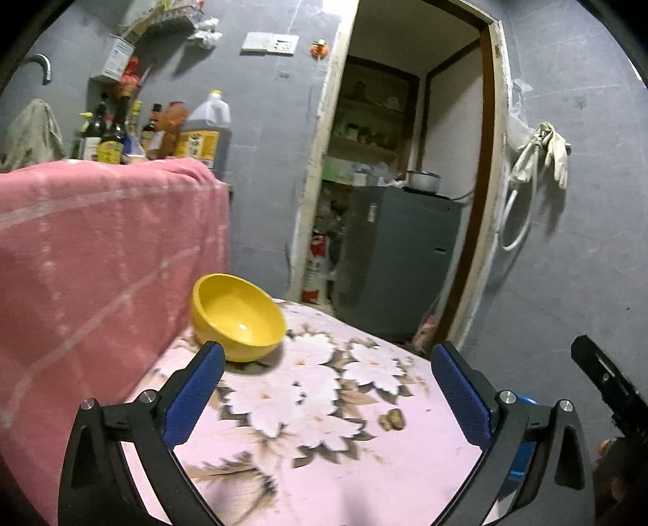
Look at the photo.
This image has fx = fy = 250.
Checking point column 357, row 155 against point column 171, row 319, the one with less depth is point column 171, row 319.
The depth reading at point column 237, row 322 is 37.0 centimeters.
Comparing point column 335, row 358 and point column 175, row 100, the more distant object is point column 175, row 100.
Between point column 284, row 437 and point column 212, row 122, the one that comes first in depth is point column 284, row 437.
